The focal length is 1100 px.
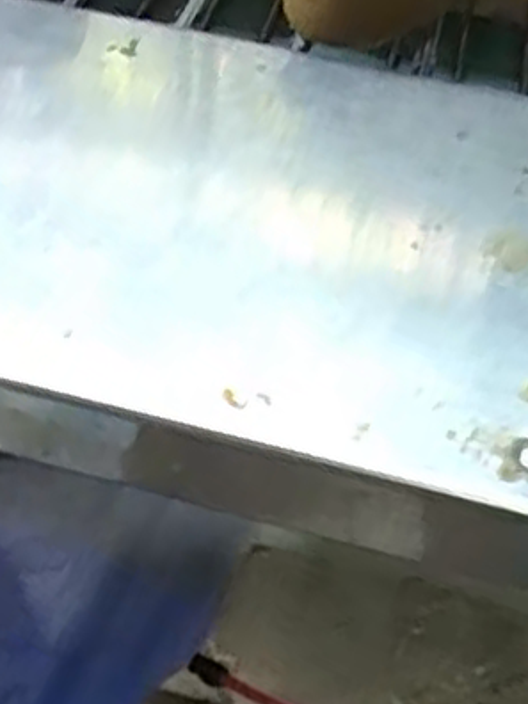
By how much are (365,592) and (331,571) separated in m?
0.04

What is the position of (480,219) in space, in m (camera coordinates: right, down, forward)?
(0.093, -0.057, 0.468)

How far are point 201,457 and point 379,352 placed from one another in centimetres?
7.7

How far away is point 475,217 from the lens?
18.43 inches

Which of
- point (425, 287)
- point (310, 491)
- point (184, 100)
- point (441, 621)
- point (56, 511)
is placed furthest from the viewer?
point (441, 621)

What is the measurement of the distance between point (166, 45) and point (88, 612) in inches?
10.96

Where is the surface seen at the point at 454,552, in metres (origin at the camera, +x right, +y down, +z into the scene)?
(0.067, 0.070, 0.400)

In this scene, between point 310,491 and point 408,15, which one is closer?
point 310,491

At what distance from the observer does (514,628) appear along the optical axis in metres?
1.15

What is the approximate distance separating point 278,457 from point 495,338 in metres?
0.10

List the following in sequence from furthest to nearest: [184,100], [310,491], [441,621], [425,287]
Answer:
1. [441,621]
2. [184,100]
3. [425,287]
4. [310,491]

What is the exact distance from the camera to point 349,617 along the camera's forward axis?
113.0cm

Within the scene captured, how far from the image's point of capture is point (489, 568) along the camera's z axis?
405 millimetres

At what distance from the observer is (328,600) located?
44.72 inches

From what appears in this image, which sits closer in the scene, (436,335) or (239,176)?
(436,335)

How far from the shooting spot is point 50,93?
1.657 ft

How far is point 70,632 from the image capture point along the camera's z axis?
21.12 inches

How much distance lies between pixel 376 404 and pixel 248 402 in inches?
1.81

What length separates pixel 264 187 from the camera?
47.7 cm

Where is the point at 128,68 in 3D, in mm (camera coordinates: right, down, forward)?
(-66, -137, 521)

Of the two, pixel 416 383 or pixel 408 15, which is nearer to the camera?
pixel 416 383

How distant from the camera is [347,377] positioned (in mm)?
405

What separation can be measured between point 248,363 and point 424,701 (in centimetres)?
78.6
